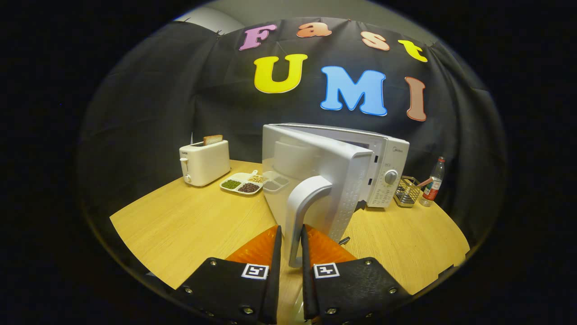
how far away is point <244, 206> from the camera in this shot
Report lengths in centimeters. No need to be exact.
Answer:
About 40 centimeters.
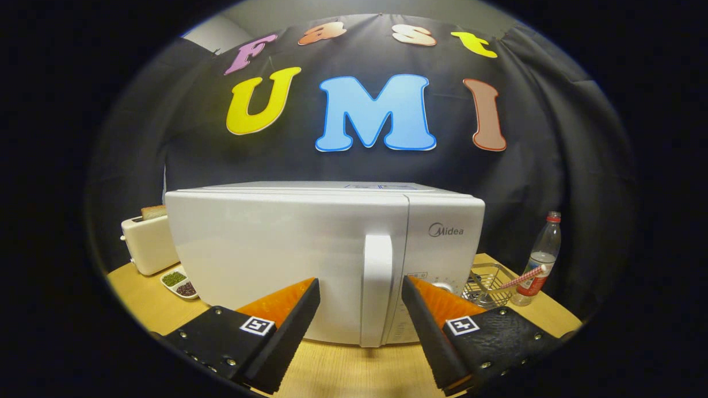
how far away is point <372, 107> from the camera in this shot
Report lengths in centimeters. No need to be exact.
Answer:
About 49 centimeters.
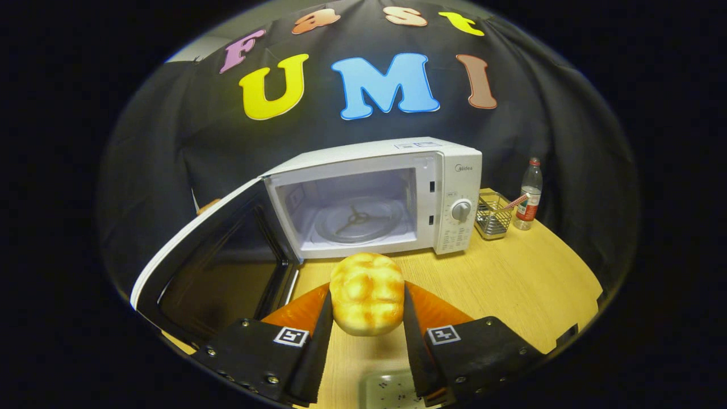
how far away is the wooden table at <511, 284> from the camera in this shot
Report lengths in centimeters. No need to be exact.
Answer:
About 25 centimeters.
